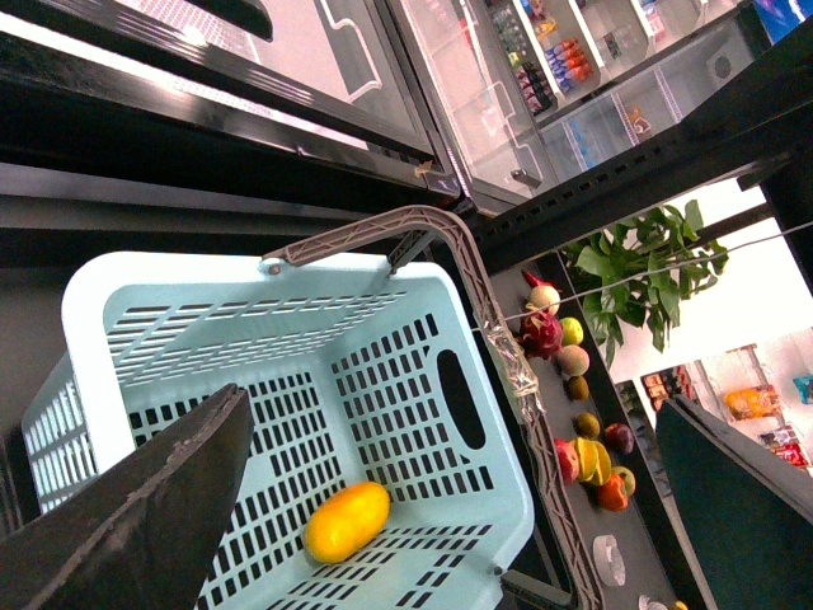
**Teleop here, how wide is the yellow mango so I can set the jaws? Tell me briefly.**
I'd estimate 5.8 cm.

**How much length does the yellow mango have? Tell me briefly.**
close to 10.2 cm

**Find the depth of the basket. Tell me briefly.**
Depth: 54.5 cm.

